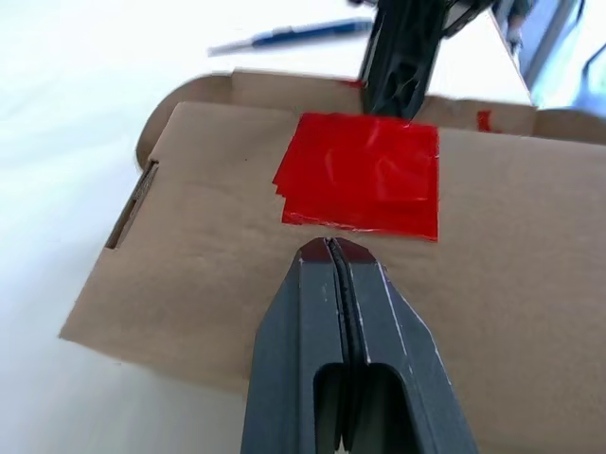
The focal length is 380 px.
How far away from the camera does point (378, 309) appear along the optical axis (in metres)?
0.066

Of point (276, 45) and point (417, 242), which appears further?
point (276, 45)

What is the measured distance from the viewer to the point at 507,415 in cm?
8.5

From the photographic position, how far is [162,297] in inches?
4.06

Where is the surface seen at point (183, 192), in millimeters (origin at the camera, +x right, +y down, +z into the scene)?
(-39, -12, 122)

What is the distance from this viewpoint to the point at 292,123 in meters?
0.136

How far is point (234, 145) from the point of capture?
131mm

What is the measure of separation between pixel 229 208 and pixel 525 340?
3.53 inches

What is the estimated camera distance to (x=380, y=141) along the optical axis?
0.413ft

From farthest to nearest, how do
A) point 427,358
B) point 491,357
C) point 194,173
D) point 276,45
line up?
point 276,45
point 194,173
point 491,357
point 427,358

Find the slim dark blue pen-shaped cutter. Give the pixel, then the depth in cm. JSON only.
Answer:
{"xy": [284, 35], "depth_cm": 37.1}

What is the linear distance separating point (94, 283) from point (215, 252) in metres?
0.035

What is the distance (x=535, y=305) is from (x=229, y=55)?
355mm

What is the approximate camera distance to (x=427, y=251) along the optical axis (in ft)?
0.352

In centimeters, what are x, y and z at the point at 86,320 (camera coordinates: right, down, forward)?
(-5.7, 2.4, 9.7)

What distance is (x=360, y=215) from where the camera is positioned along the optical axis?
0.114m

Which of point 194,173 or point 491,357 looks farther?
point 194,173

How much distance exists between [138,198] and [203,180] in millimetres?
21
